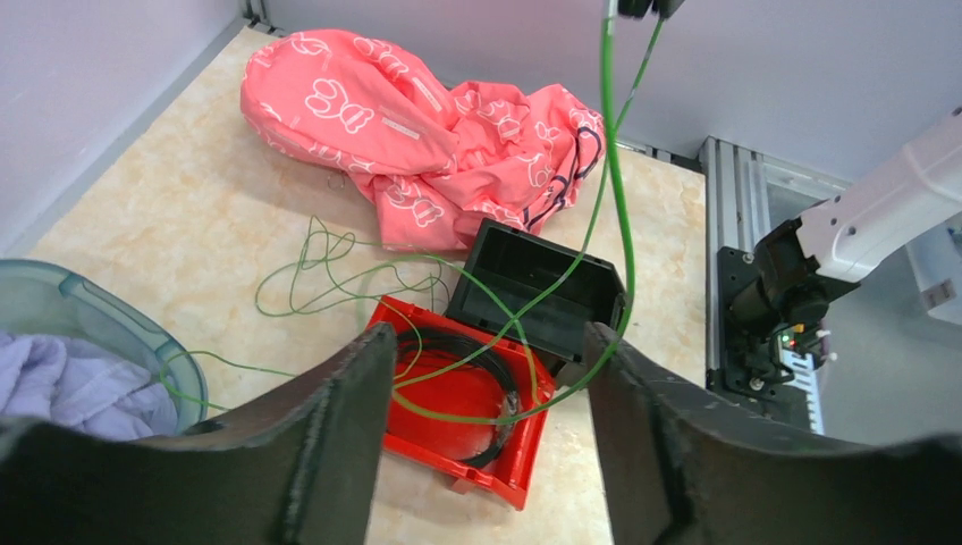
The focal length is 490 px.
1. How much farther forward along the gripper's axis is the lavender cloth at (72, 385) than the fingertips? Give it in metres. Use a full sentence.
Along the gripper's pointing direction, the lavender cloth at (72, 385) lies ahead of the fingertips by 0.095 metres.
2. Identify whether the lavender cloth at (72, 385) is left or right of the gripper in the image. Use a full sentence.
In this image, the lavender cloth at (72, 385) sits on the gripper's left.
